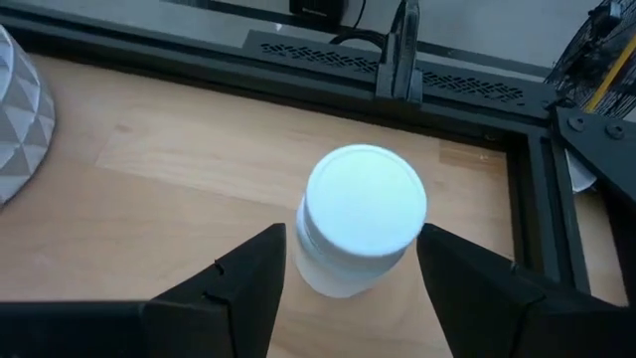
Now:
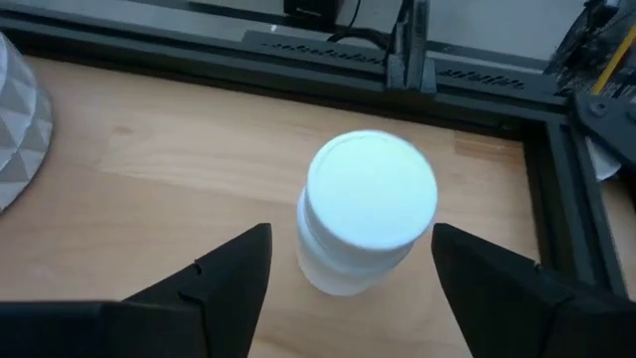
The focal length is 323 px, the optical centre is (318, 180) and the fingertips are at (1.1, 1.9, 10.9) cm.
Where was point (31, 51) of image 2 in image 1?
[34, 49]
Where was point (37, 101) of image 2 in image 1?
[40, 99]
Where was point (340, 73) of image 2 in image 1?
[332, 80]
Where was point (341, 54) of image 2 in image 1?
[342, 56]
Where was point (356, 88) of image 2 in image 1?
[346, 95]
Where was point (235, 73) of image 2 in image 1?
[231, 77]
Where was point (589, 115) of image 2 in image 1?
[569, 130]
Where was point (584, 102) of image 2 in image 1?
[564, 117]
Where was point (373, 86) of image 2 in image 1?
[362, 94]
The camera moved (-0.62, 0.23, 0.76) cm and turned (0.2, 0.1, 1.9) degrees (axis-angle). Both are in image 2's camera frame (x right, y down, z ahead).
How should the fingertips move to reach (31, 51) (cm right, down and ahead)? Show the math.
Same point in image 1: (34, 49)
Lens distortion: small
Without the rotation = (34, 49) rotated by (-0.2, -0.1, -1.9) degrees = (29, 60)
Parallax in y = 60 - 51 = 9 px, too small to triangulate
Depth by eye ≈ 18.7 cm
Right of the camera ≈ -16.8 cm
Down from the camera ≈ -7.6 cm
Offset = (right, down, depth) - fingertips = (-16.8, -7.6, 18.7) - (1.1, 1.9, 10.9) = (-17.9, -9.5, 7.8) cm
Between the fingers? no
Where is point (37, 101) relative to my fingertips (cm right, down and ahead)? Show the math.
Same point in image 1: (40, 99)
Lens distortion: small
Without the rotation = (40, 99) rotated by (-0.2, -0.1, -1.9) degrees = (37, 109)
Parallax in y = 109 - 101 = 8 px, too small to triangulate
Depth by eye ≈ 15.6 cm
Right of the camera ≈ -13.8 cm
Down from the camera ≈ -3.8 cm
Offset = (right, down, depth) - fingertips = (-13.8, -3.8, 15.6) - (1.1, 1.9, 10.9) = (-14.9, -5.7, 4.7) cm
Between the fingers? no
